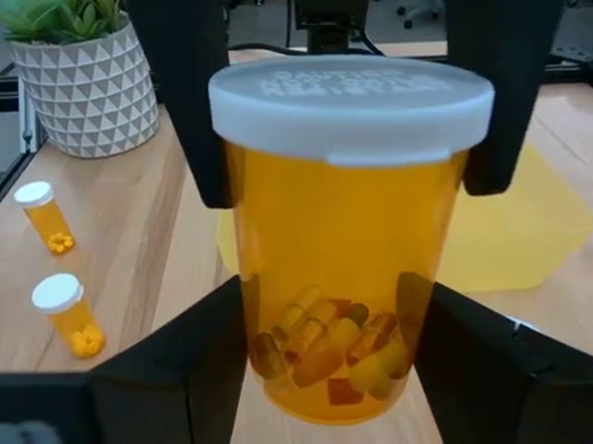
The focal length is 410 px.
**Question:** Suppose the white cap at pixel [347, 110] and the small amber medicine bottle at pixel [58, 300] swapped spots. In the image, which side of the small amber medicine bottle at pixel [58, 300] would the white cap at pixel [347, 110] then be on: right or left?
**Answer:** Left

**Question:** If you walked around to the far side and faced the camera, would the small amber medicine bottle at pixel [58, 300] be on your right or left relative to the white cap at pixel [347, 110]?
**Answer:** Right

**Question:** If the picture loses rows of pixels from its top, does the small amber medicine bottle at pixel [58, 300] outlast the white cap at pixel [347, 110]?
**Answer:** Yes

